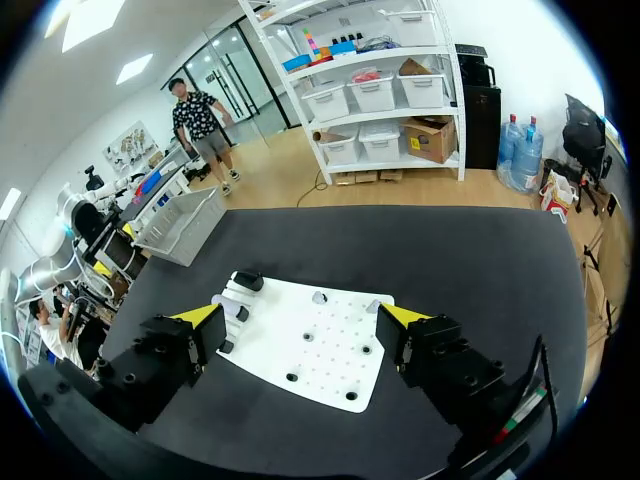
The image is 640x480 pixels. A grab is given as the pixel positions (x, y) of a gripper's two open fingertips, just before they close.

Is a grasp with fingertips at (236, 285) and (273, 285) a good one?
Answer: Yes

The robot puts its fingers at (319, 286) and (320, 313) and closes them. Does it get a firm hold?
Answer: Yes

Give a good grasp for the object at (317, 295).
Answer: [[318, 310], [321, 289]]

